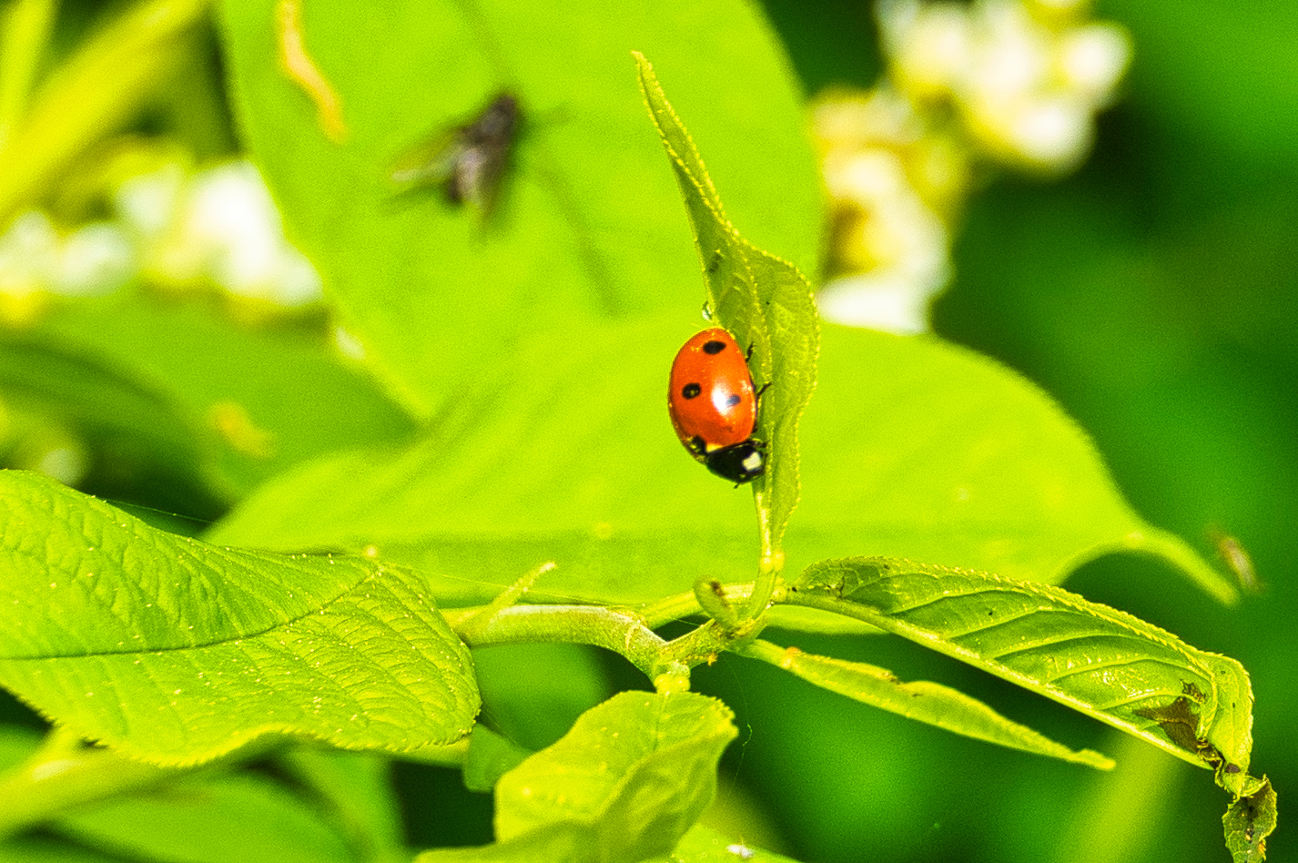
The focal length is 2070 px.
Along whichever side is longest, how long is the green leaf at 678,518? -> 50 millimeters or so.
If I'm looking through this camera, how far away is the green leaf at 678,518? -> 102 millimeters or so.
